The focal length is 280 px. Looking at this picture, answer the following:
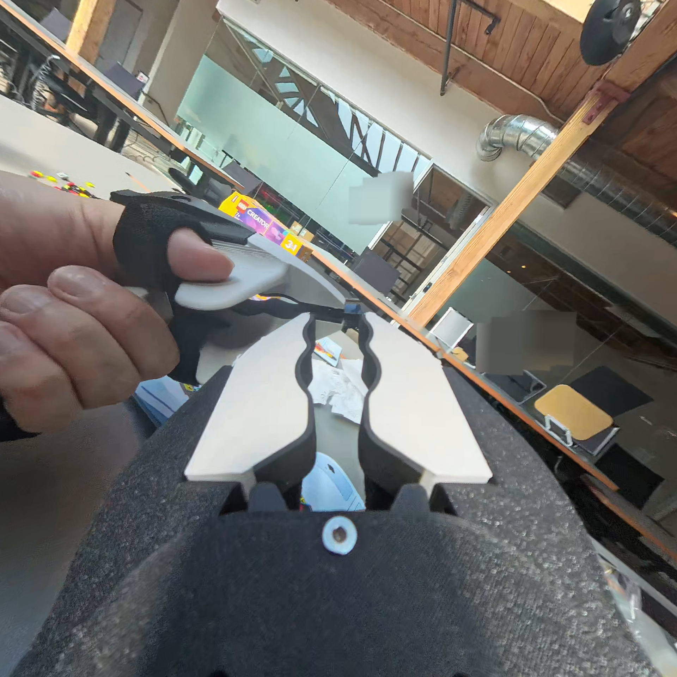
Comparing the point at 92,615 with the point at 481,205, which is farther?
the point at 481,205

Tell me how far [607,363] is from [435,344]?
3088 mm

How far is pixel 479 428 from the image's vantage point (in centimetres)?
7.4

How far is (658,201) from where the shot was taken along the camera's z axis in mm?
2379

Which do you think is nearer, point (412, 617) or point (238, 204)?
point (412, 617)

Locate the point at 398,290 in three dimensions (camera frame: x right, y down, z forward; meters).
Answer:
(0.892, -0.715, 4.189)

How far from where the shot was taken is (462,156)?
3.504 meters

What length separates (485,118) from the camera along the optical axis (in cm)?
337.6

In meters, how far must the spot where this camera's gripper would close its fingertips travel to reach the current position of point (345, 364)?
0.282

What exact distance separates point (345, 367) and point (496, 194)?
4.026 metres

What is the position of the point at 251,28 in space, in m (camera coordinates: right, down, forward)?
(-1.225, -4.352, 3.986)

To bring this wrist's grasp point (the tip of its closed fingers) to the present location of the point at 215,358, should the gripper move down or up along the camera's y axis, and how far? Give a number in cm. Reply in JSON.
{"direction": "down", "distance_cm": 2.0}

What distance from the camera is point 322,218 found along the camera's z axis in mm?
4151

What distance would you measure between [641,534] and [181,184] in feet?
14.138

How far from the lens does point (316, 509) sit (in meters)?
0.209

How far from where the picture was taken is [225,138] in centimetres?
438.5

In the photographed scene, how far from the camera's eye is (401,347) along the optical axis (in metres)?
0.103

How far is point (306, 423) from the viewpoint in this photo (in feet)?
0.242

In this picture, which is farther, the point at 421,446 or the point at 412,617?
the point at 421,446

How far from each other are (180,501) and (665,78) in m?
3.604

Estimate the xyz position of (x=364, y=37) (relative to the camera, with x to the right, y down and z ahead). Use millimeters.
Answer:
(326, -3828, 3617)

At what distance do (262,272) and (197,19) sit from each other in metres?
6.723

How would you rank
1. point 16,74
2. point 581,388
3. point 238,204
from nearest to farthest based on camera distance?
point 238,204 → point 581,388 → point 16,74

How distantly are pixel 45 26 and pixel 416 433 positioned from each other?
571.0cm

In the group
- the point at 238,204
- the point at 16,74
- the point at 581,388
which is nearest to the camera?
the point at 238,204

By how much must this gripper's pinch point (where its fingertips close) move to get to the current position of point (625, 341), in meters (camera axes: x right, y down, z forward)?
(3.419, 0.046, 3.242)

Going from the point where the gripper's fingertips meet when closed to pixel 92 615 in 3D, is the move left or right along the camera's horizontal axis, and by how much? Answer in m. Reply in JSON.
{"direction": "left", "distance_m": 0.037}
